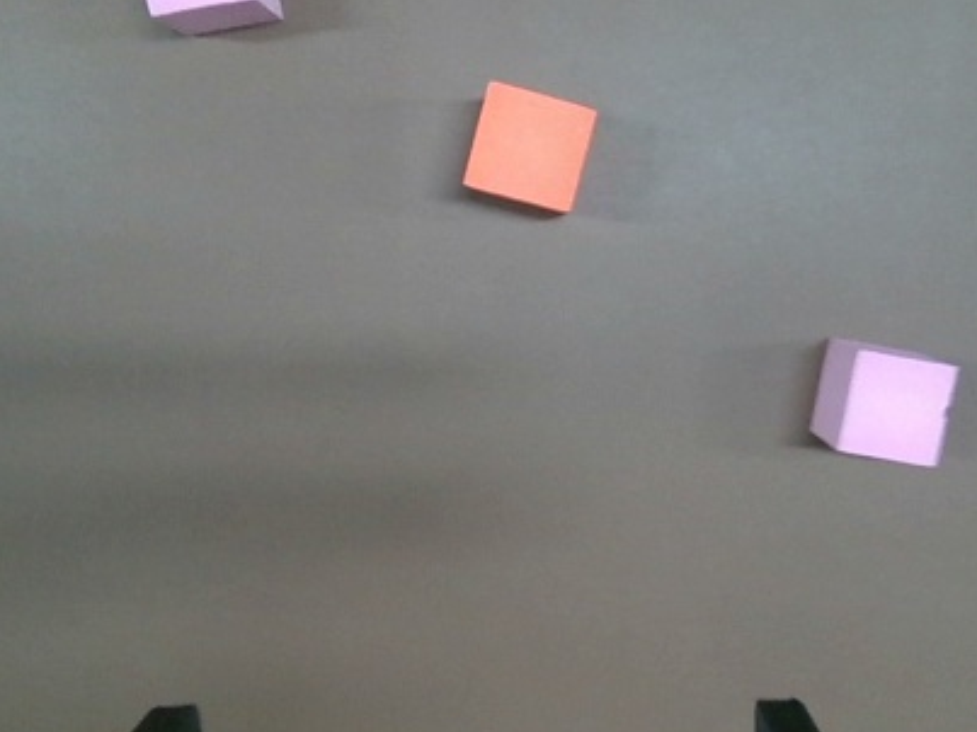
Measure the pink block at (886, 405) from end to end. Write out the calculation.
True size ≈ 7.8 cm
Edges: (817, 390), (947, 419)
Size in pixels = √((947 - 817)² + (419 - 390)²) = 133 px
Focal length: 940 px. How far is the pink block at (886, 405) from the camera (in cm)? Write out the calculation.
Depth = focal length × true size / size in pixels = 940 × 7.8 / 133 = 55.1 cm
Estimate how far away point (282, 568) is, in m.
0.621
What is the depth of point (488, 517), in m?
0.617
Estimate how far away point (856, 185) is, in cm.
58.6
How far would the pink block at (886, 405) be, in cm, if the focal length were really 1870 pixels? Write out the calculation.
Depth = focal length × true size / size in pixels = 1870 × 7.8 / 133 = 109.7 cm
